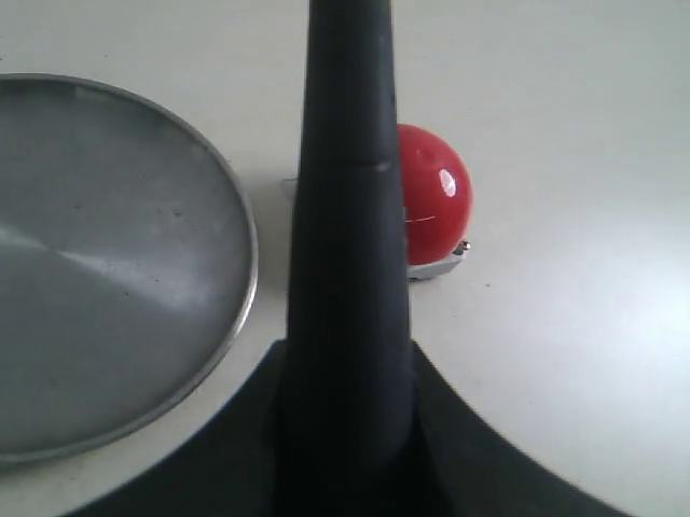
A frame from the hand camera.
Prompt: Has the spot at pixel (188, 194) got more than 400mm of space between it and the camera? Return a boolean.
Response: false

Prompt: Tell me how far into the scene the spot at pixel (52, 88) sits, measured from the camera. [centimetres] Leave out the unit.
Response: 30.0

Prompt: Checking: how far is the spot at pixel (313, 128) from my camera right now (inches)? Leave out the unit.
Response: 3.4

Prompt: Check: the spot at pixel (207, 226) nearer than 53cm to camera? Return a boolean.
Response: true

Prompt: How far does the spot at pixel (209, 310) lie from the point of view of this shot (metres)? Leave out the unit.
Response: 0.278

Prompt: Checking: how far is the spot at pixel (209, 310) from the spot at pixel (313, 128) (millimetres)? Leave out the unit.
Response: 210

